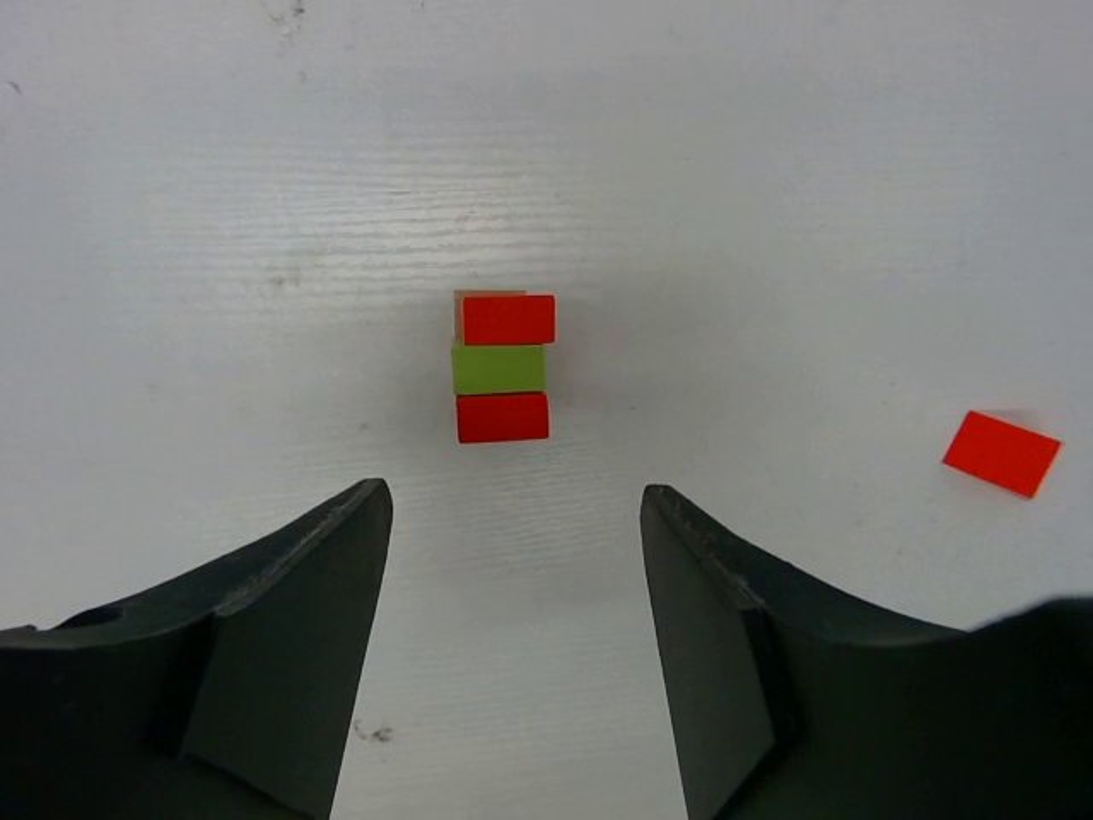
Real-world size, the lime green block at pixel [506, 368] vs the small red block at pixel [996, 451]: the larger one is the small red block.
Measured along the camera's axes, the move that sends the lime green block at pixel [506, 368] to where the small red block at pixel [996, 451] is comes to 19.5 cm right, 2.7 cm down and 9.1 cm forward.
